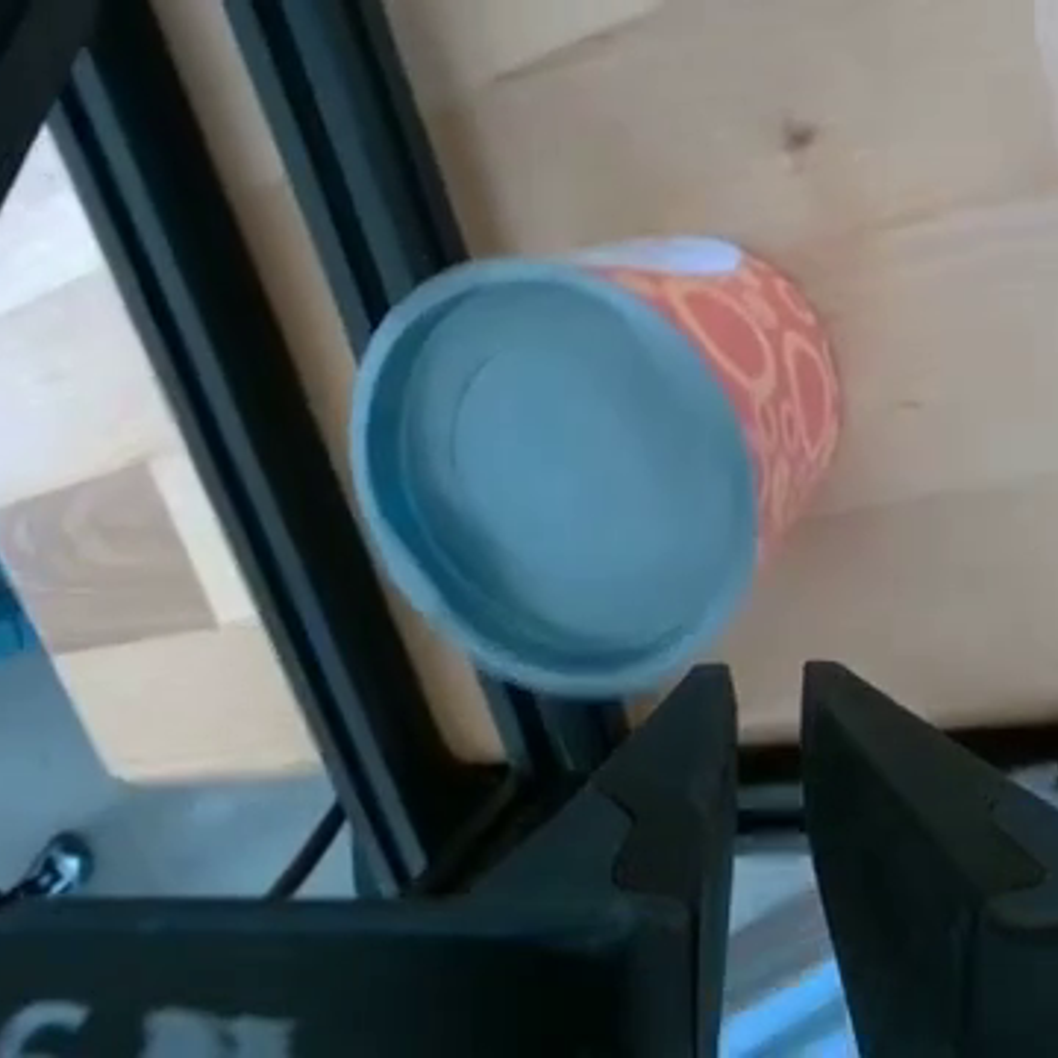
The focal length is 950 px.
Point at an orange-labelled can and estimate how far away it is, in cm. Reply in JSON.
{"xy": [571, 456], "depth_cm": 14.8}
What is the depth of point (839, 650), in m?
0.203
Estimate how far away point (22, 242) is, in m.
0.258
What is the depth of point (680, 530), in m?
0.145
